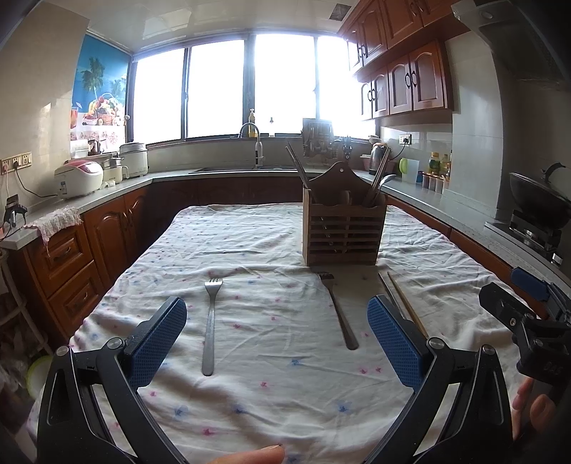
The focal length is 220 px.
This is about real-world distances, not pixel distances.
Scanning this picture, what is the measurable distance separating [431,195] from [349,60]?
153.2 cm

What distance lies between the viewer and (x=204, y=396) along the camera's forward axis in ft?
0.519

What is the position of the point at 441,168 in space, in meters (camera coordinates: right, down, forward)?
(1.062, -0.420, 1.060)

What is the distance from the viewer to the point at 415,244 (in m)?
0.472

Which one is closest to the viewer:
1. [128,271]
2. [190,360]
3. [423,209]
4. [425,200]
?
[190,360]

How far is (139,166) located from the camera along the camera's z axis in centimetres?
151.4

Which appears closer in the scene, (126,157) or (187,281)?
(187,281)

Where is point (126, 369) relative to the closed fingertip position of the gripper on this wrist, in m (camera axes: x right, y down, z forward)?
(-0.053, 0.013, -0.077)

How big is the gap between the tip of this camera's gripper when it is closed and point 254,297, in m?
0.188

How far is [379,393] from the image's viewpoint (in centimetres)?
15.6

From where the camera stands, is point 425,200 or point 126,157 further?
point 126,157

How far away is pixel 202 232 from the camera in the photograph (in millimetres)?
538

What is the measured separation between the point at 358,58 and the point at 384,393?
2.050 metres

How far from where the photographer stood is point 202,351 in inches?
8.33

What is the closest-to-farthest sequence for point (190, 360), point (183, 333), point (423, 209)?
point (190, 360) → point (183, 333) → point (423, 209)

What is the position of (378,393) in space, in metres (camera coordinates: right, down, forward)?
(0.101, 0.156, 0.156)

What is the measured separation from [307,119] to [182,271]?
1.701 m

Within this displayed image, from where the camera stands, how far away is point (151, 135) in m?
1.901

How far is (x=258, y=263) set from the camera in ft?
1.315

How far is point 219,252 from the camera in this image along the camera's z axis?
43.9 centimetres

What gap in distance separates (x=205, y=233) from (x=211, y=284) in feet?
0.789

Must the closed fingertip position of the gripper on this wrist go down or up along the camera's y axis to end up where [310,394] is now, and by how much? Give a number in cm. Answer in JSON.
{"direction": "down", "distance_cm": 11.6}

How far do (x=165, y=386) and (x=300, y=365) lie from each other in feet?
0.468

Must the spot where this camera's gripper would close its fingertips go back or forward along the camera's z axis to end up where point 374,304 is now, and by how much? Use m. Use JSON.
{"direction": "back", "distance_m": 0.029}

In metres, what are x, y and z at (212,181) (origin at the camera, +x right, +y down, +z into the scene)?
(-0.409, -0.346, 1.378)

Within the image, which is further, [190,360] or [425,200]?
[425,200]

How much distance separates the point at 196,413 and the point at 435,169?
1.558 metres
